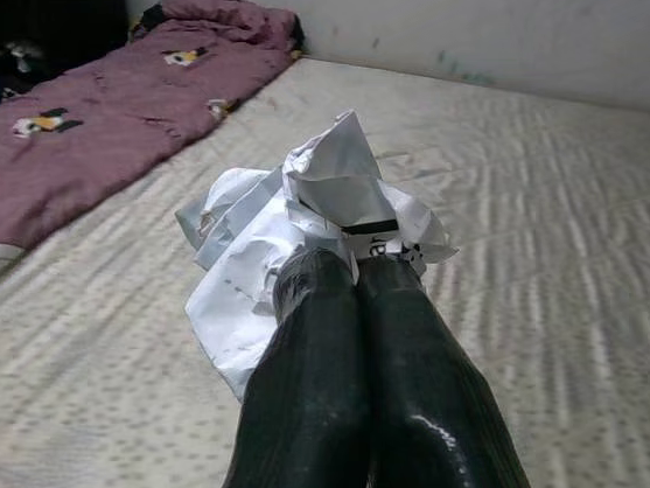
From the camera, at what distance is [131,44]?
1.285 m

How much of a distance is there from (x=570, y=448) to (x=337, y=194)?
1.600 feet

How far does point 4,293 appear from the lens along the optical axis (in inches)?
22.77

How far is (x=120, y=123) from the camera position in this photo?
3.002ft

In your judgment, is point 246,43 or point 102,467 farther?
point 246,43

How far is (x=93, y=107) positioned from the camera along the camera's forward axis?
967 millimetres

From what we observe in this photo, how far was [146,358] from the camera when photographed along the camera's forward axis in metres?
0.514

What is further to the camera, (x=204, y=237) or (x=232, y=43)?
(x=232, y=43)

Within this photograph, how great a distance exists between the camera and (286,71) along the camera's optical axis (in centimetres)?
129.7

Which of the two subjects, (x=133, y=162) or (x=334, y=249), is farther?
(x=133, y=162)

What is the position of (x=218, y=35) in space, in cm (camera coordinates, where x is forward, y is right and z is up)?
(134.5, -30.2, 59.0)

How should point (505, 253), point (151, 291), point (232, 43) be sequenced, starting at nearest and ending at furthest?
1. point (151, 291)
2. point (505, 253)
3. point (232, 43)

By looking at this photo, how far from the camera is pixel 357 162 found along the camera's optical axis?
107mm

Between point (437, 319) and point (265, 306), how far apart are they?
0.151ft

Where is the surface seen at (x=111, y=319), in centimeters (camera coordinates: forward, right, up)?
(55.6, -25.5, -9.0)

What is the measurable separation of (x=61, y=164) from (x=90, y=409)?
48.3cm

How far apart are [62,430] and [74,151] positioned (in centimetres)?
54.8

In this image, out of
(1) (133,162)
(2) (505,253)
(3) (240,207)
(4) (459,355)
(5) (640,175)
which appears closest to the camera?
(4) (459,355)

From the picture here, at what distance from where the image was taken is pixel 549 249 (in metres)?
0.737

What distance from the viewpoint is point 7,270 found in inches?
24.06

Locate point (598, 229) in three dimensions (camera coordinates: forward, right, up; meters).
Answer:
(0.794, 0.450, 0.024)

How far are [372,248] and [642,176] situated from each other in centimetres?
106.7

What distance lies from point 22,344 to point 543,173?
0.903m
